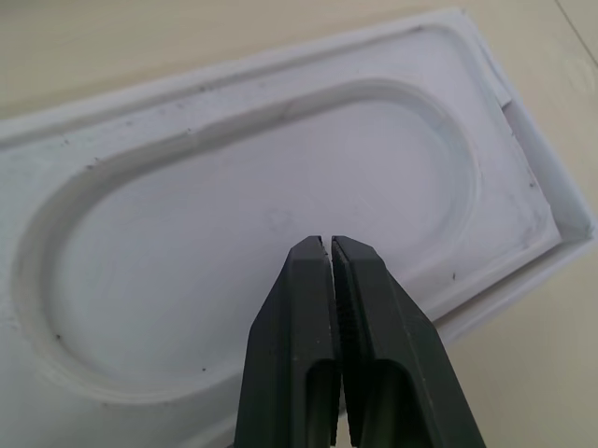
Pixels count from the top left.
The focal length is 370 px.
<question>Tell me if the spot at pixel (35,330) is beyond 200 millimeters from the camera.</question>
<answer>no</answer>
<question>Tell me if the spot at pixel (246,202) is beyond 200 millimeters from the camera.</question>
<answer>no</answer>
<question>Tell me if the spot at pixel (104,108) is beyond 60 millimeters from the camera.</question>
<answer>yes</answer>
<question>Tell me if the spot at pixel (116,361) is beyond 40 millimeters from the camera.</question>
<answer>yes</answer>
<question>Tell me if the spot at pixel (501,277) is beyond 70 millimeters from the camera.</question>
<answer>yes</answer>
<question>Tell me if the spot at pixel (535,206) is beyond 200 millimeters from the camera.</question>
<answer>no</answer>
